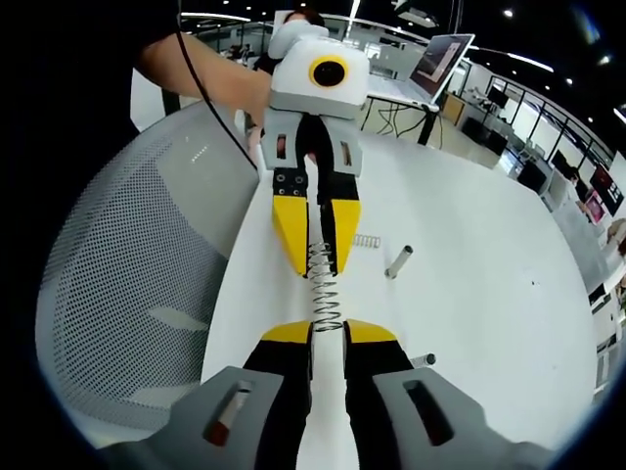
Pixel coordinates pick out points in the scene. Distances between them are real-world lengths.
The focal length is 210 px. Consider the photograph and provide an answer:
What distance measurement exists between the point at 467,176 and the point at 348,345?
631 millimetres

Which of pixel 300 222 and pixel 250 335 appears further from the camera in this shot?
pixel 250 335

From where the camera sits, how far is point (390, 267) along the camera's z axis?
0.819 ft

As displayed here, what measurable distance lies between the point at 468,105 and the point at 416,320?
5215 mm

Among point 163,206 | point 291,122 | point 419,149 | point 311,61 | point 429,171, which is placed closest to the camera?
point 311,61

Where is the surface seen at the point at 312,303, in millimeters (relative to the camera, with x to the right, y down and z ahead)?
(-11, 80, 224)

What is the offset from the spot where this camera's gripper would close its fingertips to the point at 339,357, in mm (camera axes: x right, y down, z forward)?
(15, 69, 60)

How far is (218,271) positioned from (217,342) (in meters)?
0.105

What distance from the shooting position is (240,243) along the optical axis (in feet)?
0.870

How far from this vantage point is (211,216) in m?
0.260

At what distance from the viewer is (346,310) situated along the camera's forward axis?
0.222 m

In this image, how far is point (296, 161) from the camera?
136mm

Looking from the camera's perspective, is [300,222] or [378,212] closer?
[300,222]

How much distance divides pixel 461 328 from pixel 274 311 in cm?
24.3

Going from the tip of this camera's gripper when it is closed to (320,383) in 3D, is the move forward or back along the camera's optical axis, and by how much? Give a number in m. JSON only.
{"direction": "forward", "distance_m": 0.040}

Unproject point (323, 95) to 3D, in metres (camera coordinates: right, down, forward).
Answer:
(0.001, -0.102, 0.132)

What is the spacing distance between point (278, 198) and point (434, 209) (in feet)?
1.131

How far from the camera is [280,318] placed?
0.207 m

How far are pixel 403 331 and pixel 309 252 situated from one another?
0.169 metres

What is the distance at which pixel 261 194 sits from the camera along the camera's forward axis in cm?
33.3

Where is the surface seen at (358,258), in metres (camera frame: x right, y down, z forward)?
(0.048, 0.035, 0.271)

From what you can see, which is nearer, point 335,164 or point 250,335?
point 335,164

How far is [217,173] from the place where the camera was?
273mm

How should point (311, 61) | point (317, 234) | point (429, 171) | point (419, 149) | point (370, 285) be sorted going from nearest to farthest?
point (311, 61) → point (370, 285) → point (317, 234) → point (429, 171) → point (419, 149)

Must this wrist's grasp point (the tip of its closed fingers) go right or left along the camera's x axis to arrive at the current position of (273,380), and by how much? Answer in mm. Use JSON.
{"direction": "left", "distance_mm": 20}

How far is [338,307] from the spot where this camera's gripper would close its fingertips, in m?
0.102

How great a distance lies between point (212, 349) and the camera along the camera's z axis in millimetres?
172
